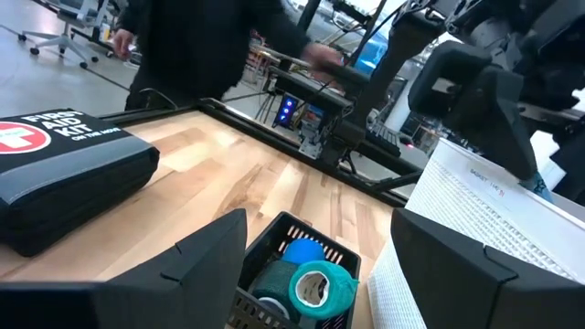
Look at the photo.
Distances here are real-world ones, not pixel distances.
Work out how far point column 49, row 288 is from point column 122, row 84. Answer: 3.867 m.
If you stretched a string from point column 93, row 37 straight to point column 509, row 139, how long would it be? Answer: 4.870 m.
Need depth of point column 49, row 288 from the camera. Answer: 0.034 m.
Tell me which of point column 93, row 37 and point column 291, row 149 is more distant from the lens. Answer: Point column 93, row 37.
I'd like the distance from the camera to point column 122, row 84. Answer: 3.271 m.
Is point column 202, row 285 further away from the camera than point column 509, row 139? Answer: No.
